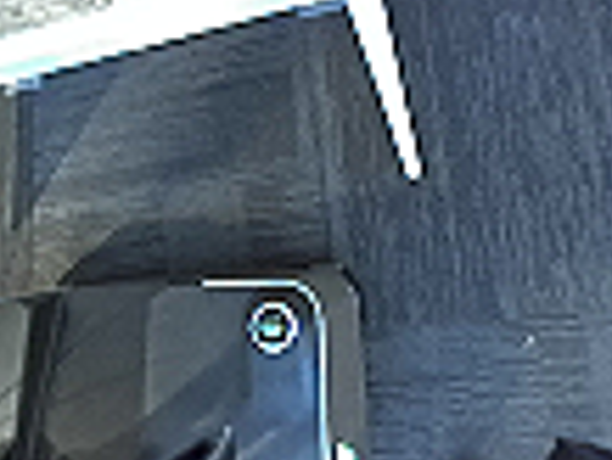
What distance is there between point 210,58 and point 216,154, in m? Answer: About 0.202m, straight-line.
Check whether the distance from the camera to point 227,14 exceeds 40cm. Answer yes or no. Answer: Yes.
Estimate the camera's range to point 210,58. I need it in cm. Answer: 97.9cm from the camera.
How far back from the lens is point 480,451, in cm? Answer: About 74.6cm from the camera.
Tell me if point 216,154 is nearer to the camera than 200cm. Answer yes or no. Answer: Yes.
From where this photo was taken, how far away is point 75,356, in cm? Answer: That's 69.1cm.
